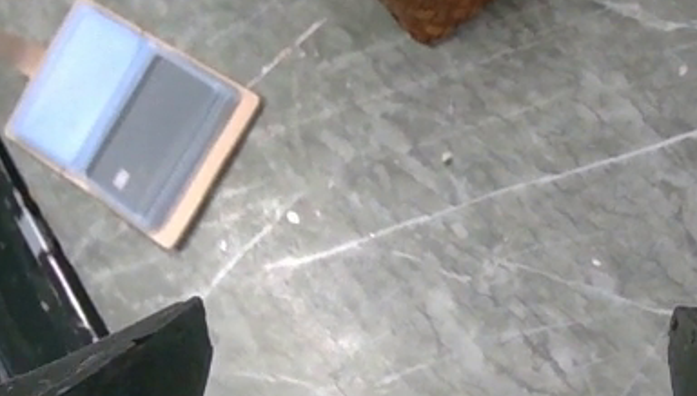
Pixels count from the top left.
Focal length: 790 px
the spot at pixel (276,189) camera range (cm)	46.5
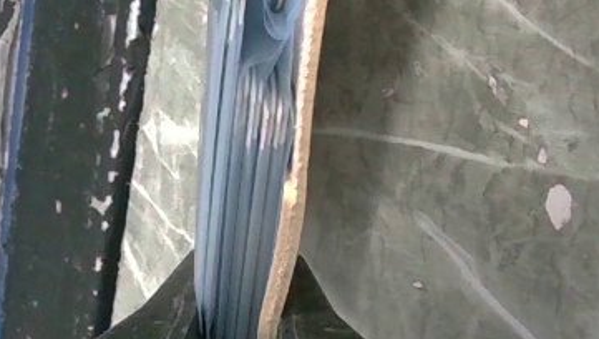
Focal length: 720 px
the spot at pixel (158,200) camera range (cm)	22.6
